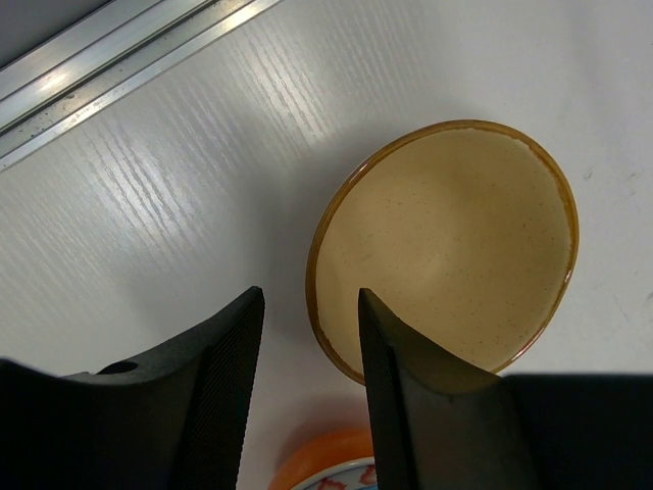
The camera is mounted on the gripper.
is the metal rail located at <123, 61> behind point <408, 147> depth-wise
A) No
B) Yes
B
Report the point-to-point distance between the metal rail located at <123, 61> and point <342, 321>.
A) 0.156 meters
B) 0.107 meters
A
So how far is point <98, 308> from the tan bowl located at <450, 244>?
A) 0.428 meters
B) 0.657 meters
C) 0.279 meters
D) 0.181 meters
D
